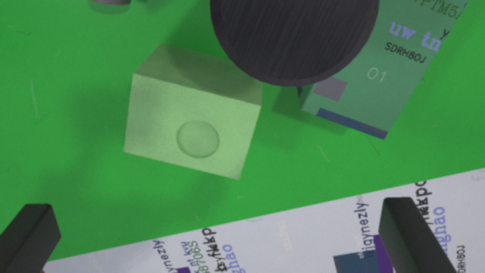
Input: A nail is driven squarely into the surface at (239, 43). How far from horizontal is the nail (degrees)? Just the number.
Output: 90
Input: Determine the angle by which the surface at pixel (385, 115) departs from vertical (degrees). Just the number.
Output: 90
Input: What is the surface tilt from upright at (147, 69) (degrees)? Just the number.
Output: 0
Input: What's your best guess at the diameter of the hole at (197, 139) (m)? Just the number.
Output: 0.025
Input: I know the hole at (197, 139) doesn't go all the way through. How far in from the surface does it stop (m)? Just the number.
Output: 0.003
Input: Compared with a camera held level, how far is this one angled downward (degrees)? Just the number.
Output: 62
